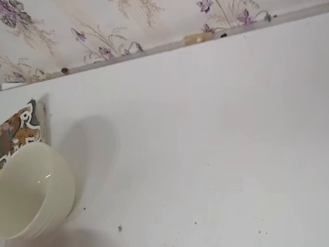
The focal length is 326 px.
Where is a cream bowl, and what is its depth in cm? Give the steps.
Location: (30, 189)
Endpoints: (32, 142), (32, 237)
Size in the image = 237 - 142 = 95 px
True size: about 11.7 cm
Depth = focal length * true size / size in the image = 326 * 11.7 / 95 = 40.1 cm
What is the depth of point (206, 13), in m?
0.418
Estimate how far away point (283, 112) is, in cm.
32.7
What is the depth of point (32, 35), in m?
0.531
